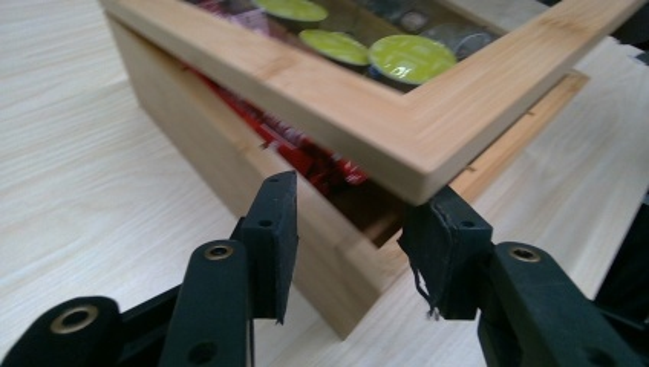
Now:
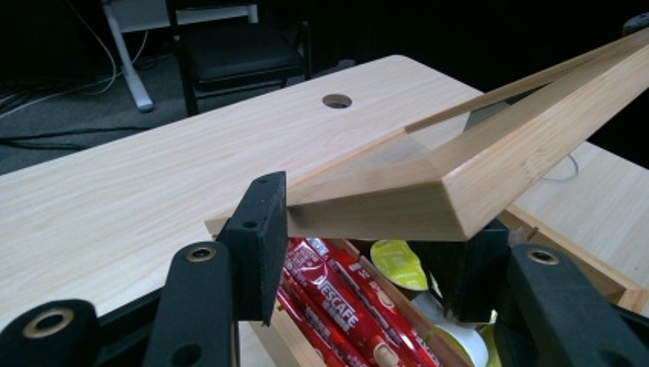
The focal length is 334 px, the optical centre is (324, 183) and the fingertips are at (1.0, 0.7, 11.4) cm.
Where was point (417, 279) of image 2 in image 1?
[351, 56]
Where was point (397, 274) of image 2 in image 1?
[328, 49]
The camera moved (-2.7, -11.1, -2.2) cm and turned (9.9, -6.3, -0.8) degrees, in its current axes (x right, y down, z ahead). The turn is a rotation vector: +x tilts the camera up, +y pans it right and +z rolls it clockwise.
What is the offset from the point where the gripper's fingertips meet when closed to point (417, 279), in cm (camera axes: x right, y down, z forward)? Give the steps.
Match in image 1: (351, 56)
Lens distortion: small
With the camera's turn undone = (351, 56) rotated by (-9.9, 6.3, 0.8) degrees = (388, 118)
Shift in y = 118 − 279 = -161 px
Pixels from centre = 118 − 183 = -65 px
Depth = (focal length × move down − pixels from centre × move ahead) ÷ shift = (334 × (-11.1) − (-65) × (-2.2)) ÷ (-161) = (-3707.4 − 143) ÷ (-161) = -3850.4 ÷ (-161) = 23.9 cm
Right of the camera = (x − centre x) × depth ÷ focal length = (417 − 324) × 23.9 ÷ 334 = 6.7 cm
Down from the camera = (y − centre y) × depth ÷ focal length = (279 − 183) × 23.9 ÷ 334 = 6.9 cm
Offset = (right, down, depth) − fingertips = (6.7, 6.9, 23.9) − (1.0, 0.7, 11.4) = (5.7, 6.2, 12.5) cm
Between the fingers? no
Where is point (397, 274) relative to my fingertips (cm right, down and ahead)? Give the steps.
Match in image 1: (328, 49)
Lens distortion: small
With the camera's turn undone = (328, 49) rotated by (-9.9, 6.3, 0.8) degrees = (365, 112)
Shift in y = 112 − 274 = -162 px
Pixels from centre = 112 − 183 = -71 px
Depth = (focal length × move down − pixels from centre × move ahead) ÷ shift = (334 × (-11.1) − (-71) × (-2.2)) ÷ (-162) = (-3707.4 − 156.2) ÷ (-162) = -3863.6 ÷ (-162) = 23.8 cm
Right of the camera = (x − centre x) × depth ÷ focal length = (397 − 324) × 23.8 ÷ 334 = 5.2 cm
Down from the camera = (y − centre y) × depth ÷ focal length = (274 − 183) × 23.8 ÷ 334 = 6.5 cm
Offset = (right, down, depth) − fingertips = (5.2, 6.5, 23.8) − (1.0, 0.7, 11.4) = (4.2, 5.8, 12.4) cm
Between the fingers? no
